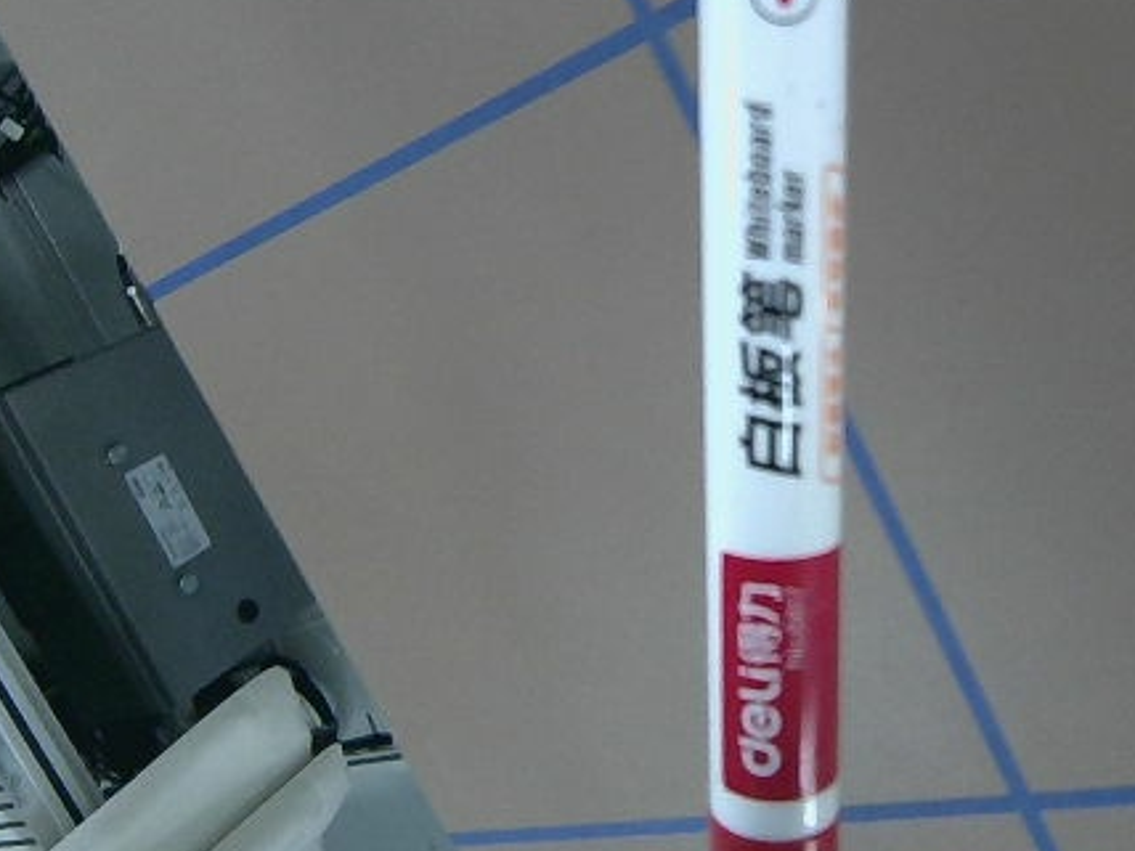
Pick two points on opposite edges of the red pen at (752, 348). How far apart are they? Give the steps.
Actual size ≈ 1.4 cm
Edge pixels: (704, 348), (841, 348)
Size in pixels = 841 - 704 = 137 px
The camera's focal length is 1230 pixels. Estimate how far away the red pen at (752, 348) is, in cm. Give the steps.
Depth = focal length · actual size / size in pixels = 1230 · 1.4 / 137 = 12.6 cm
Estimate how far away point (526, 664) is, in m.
0.704
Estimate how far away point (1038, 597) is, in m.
0.536
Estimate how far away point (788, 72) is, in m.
0.118
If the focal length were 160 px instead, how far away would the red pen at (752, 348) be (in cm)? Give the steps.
Depth = focal length · actual size / size in pixels = 160 · 1.4 / 137 = 1.6 cm
